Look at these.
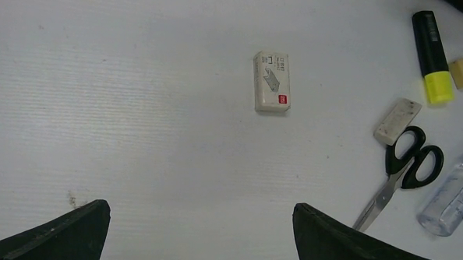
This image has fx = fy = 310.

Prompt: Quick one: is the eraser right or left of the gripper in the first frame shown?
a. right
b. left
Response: a

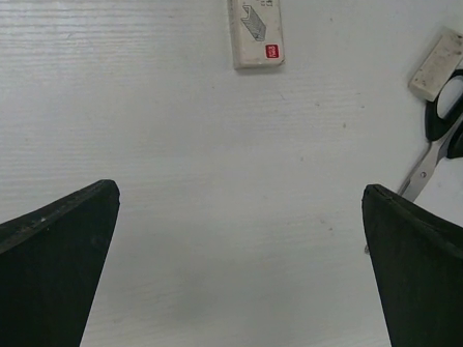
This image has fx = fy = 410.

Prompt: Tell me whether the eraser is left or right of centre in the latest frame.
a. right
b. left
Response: a

